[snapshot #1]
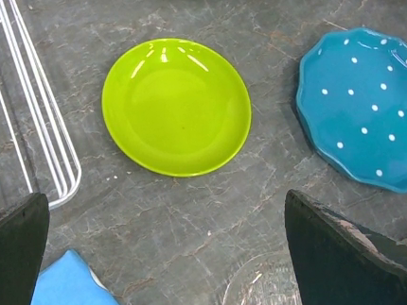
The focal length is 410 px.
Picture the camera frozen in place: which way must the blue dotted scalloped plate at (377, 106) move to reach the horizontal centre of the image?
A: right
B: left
B

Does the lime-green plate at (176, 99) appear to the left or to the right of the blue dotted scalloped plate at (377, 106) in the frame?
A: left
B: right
A

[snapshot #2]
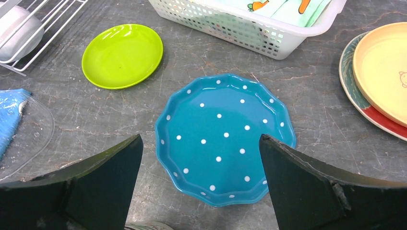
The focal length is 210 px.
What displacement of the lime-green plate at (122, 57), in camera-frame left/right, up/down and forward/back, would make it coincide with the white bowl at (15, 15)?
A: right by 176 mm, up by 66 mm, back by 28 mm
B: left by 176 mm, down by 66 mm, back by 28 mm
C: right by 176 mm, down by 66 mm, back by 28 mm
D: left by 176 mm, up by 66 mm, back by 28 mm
D

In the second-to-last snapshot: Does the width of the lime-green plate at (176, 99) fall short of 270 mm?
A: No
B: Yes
B

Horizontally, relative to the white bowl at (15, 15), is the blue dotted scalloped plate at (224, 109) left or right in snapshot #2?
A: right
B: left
A

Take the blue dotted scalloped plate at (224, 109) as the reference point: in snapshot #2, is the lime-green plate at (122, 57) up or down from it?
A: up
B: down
A

